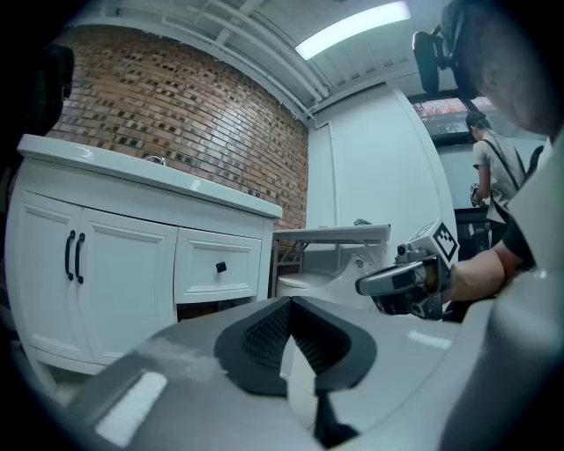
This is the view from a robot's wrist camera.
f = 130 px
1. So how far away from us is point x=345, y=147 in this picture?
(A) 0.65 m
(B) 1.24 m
(B) 1.24 m
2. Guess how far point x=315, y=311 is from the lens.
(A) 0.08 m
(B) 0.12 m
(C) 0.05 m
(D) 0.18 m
(A) 0.08 m
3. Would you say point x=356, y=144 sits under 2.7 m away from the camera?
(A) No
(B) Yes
(B) Yes
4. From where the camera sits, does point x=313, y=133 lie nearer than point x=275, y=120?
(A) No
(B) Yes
(A) No
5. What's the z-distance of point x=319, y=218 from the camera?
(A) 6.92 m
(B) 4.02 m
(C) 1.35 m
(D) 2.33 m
(C) 1.35 m
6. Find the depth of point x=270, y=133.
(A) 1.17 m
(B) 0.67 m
(A) 1.17 m
